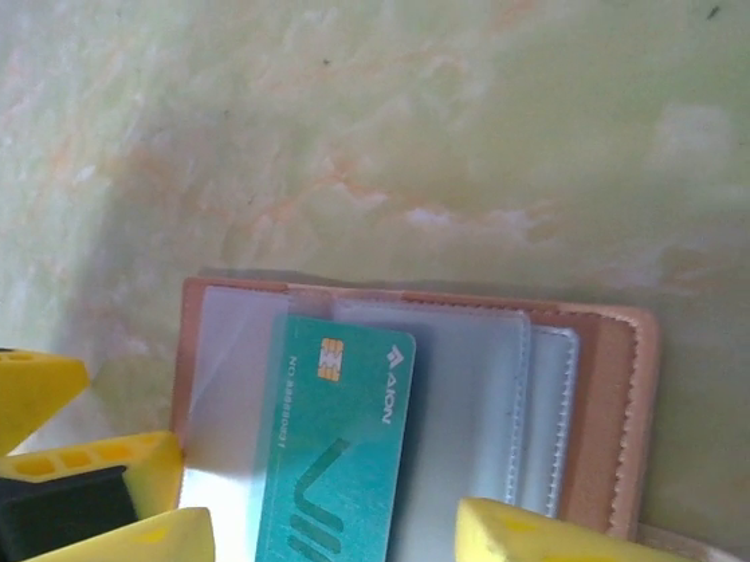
Input: Would the hand remain short of the credit card seen at <340, 376> following a 1 inch forward move along its axis?
Output: Yes.
Input: Please report the left/right offset of the credit card seen at <340, 376> from the gripper. Measure in inches.
Output: Compared with the fingertips, the credit card seen at <340, 376> sits off to the side by 0.1 inches right.
